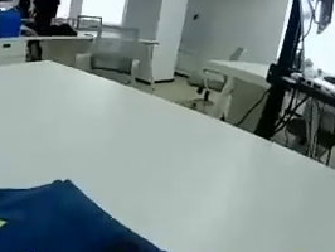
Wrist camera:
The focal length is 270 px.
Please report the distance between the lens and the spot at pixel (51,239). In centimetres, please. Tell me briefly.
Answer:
The spot at pixel (51,239) lies at roughly 19.7 cm from the camera.
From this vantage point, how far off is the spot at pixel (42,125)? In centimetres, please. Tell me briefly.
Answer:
The spot at pixel (42,125) has a depth from the camera of 41.9 cm.
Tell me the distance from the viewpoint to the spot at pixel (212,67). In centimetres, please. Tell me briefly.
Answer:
The spot at pixel (212,67) sits 215.9 cm from the camera.
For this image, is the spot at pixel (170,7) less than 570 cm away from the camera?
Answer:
Yes
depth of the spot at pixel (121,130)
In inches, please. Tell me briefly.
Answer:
The distance from the camera to the spot at pixel (121,130) is 18.0 in.
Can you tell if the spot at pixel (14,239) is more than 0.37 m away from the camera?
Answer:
No
